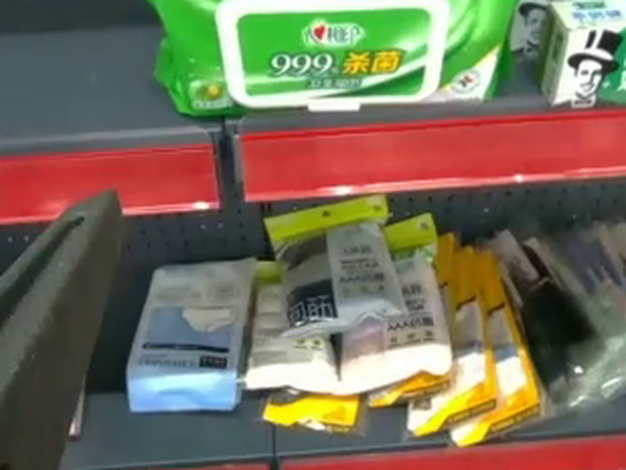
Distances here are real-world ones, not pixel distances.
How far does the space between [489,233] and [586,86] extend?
18.84 inches

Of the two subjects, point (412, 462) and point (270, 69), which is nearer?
point (270, 69)

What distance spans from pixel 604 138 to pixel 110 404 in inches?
21.95

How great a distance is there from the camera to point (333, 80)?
0.360 metres

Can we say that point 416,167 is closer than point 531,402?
Yes

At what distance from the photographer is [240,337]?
2.287ft

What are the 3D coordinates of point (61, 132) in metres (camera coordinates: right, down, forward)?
(-0.142, -0.058, 0.379)

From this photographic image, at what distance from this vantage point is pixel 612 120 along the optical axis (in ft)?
1.271

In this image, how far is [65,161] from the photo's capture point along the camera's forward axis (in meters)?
0.377

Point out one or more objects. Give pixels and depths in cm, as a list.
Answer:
- green pack [327, 5]: 32.6 cm

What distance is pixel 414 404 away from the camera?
29.25 inches

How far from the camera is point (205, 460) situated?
2.183 feet

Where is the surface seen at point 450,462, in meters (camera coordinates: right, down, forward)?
(0.162, 0.264, 0.747)

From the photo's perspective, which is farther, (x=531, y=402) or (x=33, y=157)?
(x=531, y=402)

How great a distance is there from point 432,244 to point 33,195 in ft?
1.761

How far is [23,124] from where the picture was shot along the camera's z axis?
15.25 inches

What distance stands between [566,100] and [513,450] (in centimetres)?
50.4

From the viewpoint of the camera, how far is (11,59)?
17.57 inches
